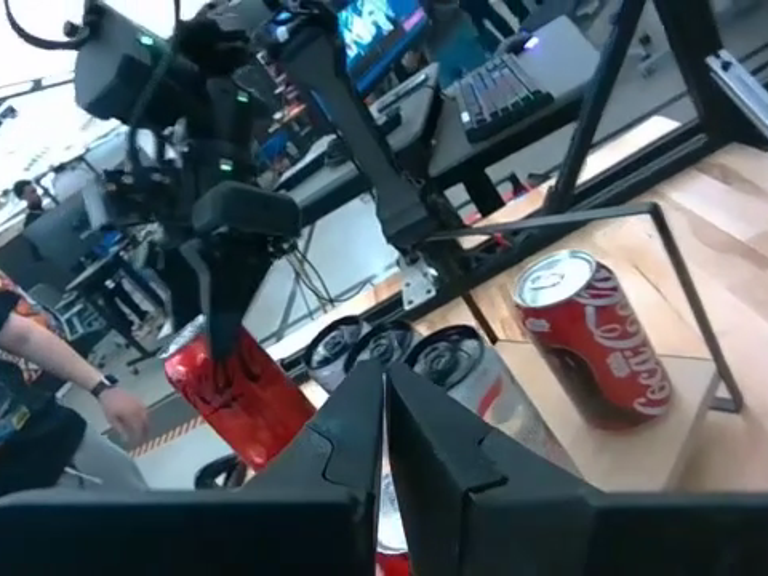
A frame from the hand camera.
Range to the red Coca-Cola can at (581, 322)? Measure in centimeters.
31.2 centimeters
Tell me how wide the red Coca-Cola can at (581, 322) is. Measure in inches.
2.4 inches
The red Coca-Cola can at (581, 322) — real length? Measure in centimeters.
12.9 centimeters
